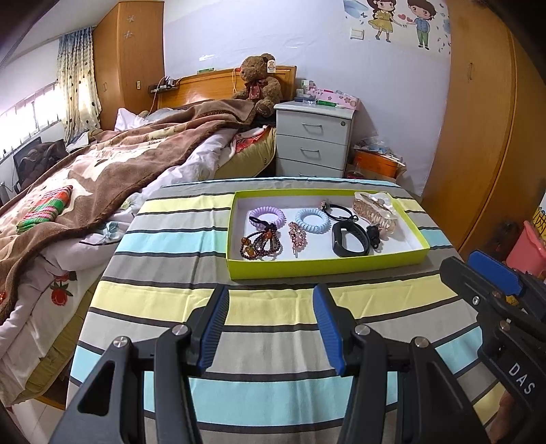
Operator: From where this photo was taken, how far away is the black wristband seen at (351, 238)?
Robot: 29.2 centimetres
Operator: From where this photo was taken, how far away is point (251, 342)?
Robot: 18.4 centimetres
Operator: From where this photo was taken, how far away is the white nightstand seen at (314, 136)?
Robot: 96.6 centimetres
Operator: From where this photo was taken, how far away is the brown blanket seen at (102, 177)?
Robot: 55.9 centimetres
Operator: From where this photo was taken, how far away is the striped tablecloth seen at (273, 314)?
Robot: 20.8 centimetres
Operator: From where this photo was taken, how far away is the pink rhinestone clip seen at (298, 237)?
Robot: 29.2 centimetres
